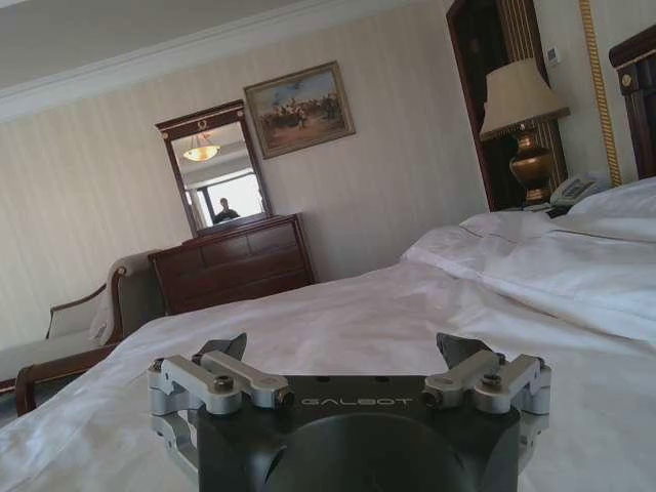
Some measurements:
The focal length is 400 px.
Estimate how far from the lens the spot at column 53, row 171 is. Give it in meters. 3.36 m
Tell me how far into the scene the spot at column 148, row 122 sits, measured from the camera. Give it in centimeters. 331 cm
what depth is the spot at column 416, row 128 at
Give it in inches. 130 in
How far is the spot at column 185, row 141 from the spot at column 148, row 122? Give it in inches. 14 in
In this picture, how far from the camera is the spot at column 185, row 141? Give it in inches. 129 in
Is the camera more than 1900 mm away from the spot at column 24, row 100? yes
